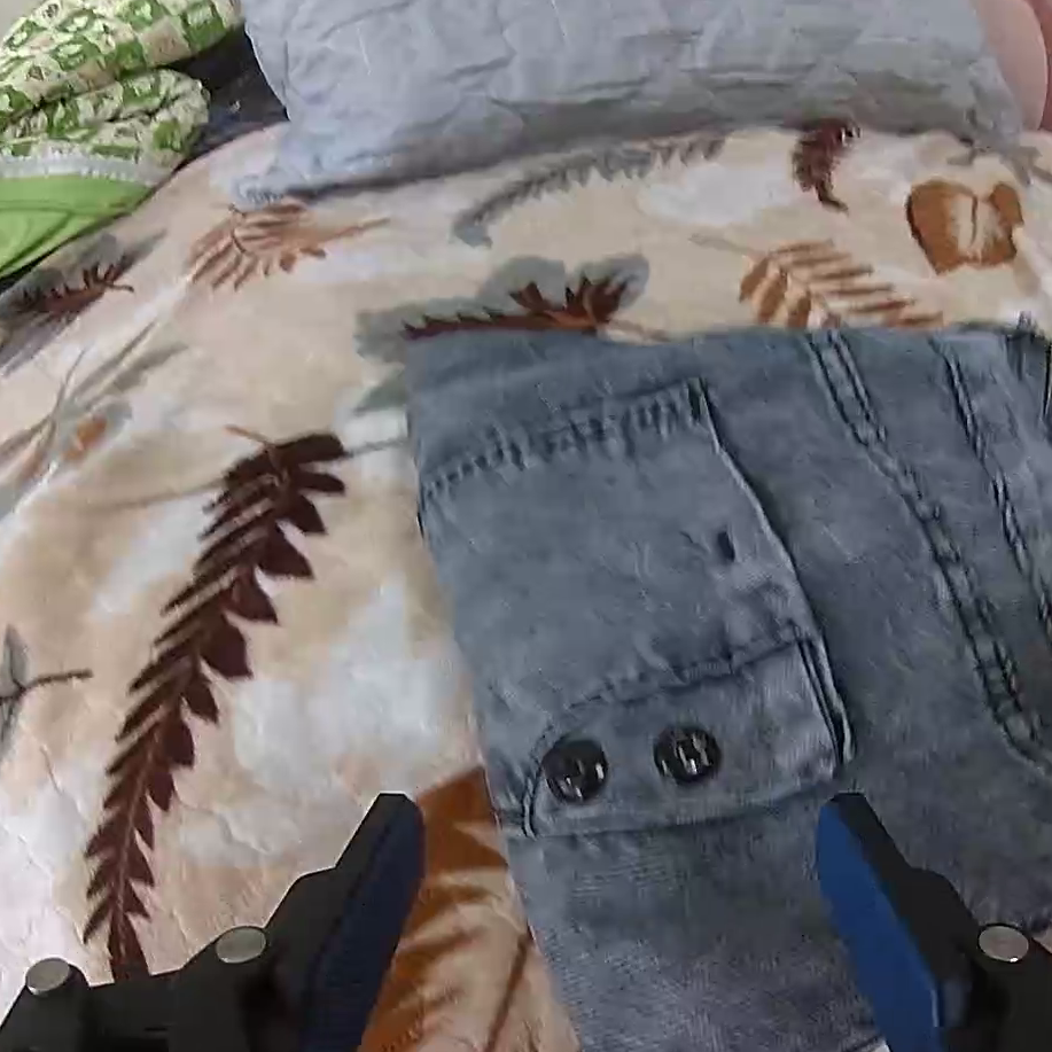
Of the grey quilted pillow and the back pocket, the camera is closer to the back pocket.
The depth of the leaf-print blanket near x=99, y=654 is 20.7cm.
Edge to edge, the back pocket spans 8.4cm.
